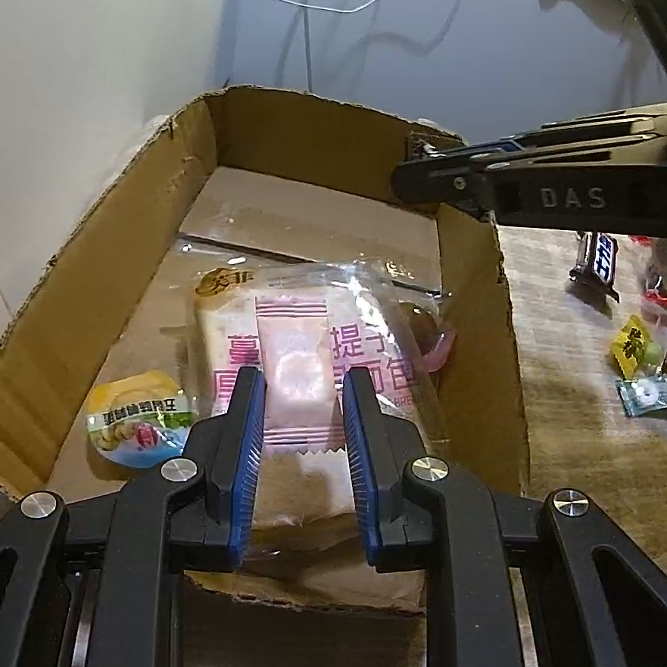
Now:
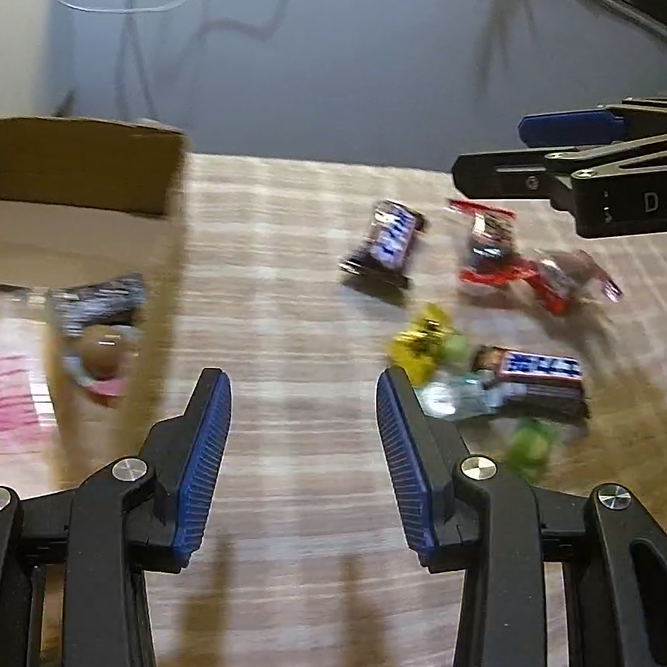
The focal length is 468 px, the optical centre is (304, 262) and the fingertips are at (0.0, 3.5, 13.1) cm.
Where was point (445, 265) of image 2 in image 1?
[630, 286]
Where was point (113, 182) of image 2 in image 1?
[372, 171]
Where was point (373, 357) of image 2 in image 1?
[596, 354]
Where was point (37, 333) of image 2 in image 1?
[371, 303]
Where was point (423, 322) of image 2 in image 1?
[629, 329]
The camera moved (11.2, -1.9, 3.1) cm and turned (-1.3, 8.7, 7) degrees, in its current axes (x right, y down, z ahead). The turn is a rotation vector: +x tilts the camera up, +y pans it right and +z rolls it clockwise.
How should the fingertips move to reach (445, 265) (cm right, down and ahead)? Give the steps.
Match in image 1: (630, 286)
Lens distortion: too large to triangulate
Depth by eye ~ 30.4 cm
Right of the camera ~ 9.4 cm
Down from the camera ~ 0.2 cm
Offset = (right, down, depth) - fingertips = (9.4, 0.2, 30.4) - (0.0, 3.5, 13.1) = (9.4, -3.3, 17.3) cm
Between the fingers? no
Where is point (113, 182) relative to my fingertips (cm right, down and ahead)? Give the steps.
Match in image 1: (372, 171)
Lens distortion: too large to triangulate
Depth by eye ~ 27.2 cm
Right of the camera ~ -12.0 cm
Down from the camera ~ -4.9 cm
Offset = (right, down, depth) - fingertips = (-12.0, -4.9, 27.2) - (0.0, 3.5, 13.1) = (-12.0, -8.4, 14.1) cm
Between the fingers? no
